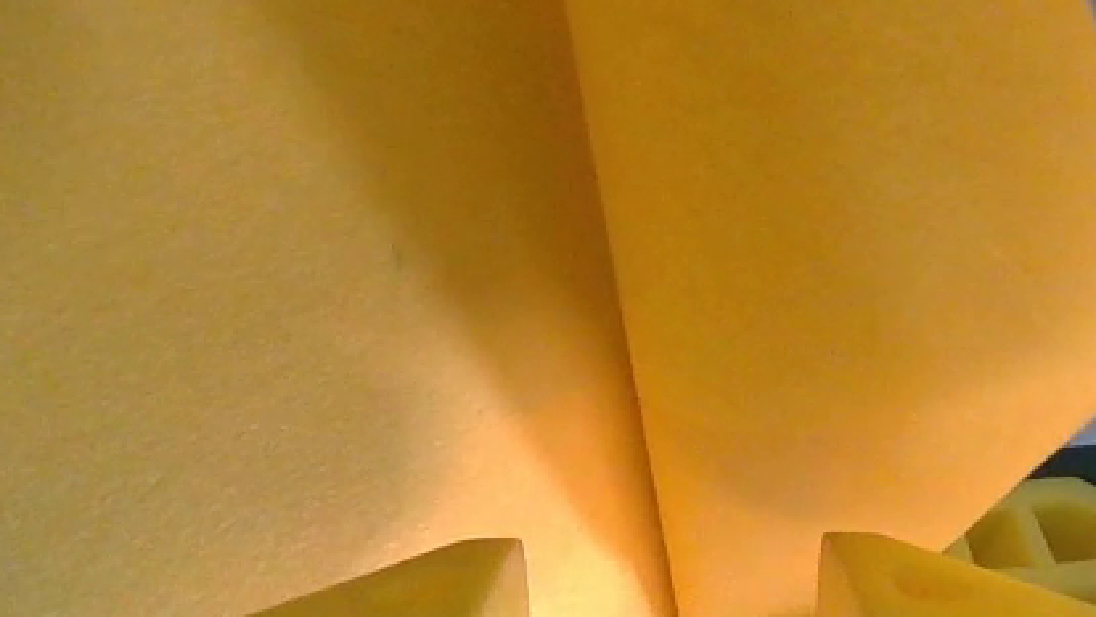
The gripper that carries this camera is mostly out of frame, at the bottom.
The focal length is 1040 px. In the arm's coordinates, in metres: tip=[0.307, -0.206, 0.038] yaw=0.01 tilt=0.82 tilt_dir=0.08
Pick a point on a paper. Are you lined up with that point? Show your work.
Paper: at (266, 239)
Spot straight below the gripper: (498, 477)
Gap right in the picture ≈ -0.021 m
Gap up in the picture ≈ 0.034 m
Picture right, in the arm's axes = (cos(yaw), sin(yaw)) = (cos(0.01), sin(0.01)) = (1.000, 0.010)
Picture up, in the arm's axes = (-sin(yaw), cos(yaw)) = (-0.010, 1.000)
Move = gap right × picture right + gap up × picture up = -0.021 × (1.000, 0.010) + 0.034 × (-0.010, 1.000) = (-0.021, 0.034) m
Target = tip + move = (0.307, -0.206) + (-0.021, 0.034) = (0.286, -0.172) m
Distance to move = √((-0.021)² + 0.034²) = 0.040 m
Lined up (within 0.02 m)? 0.040 ≥ 0.02, so no
